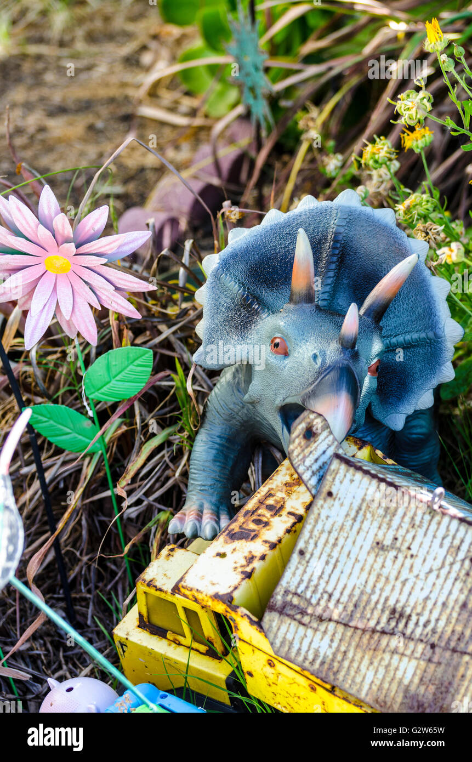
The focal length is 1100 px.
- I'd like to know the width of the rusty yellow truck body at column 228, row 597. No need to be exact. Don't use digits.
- nineteen centimetres
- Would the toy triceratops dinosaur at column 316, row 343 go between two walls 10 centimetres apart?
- nope
